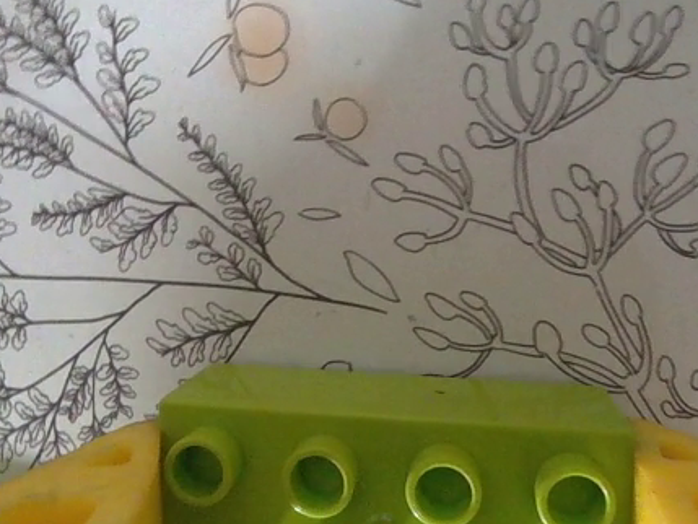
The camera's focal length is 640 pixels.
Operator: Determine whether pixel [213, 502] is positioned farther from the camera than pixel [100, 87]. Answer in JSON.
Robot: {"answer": false}
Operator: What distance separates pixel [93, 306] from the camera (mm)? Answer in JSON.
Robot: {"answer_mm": 112}
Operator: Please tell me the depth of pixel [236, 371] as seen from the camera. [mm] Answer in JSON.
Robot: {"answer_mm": 104}
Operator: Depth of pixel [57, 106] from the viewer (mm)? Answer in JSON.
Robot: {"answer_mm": 110}
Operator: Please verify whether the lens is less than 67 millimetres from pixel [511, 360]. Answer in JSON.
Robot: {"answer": false}
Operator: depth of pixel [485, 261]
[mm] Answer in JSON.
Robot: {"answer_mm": 100}
